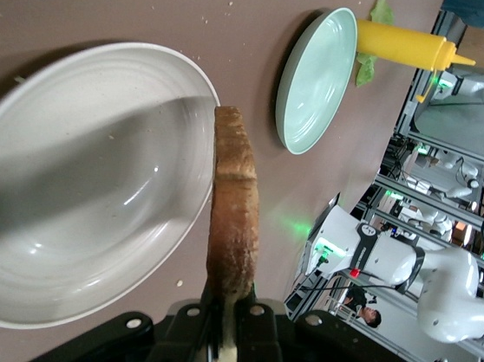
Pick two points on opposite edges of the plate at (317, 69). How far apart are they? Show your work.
Physical size ≈ 19.3 cm
Edge pixels: (287, 148), (343, 8)
Apparent size = √((343 - 287)² + (148 - 8)²) = 151 px
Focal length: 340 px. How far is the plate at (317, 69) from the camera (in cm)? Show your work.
Distance from the camera = focal length × physical size / apparent size = 340 × 19.3 / 151 = 43.5 cm
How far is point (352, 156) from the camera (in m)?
0.95
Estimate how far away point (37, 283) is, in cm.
21.8
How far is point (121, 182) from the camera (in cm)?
25.3
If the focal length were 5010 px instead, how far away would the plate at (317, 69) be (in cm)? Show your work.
Distance from the camera = focal length × physical size / apparent size = 5010 × 19.3 / 151 = 640.4 cm
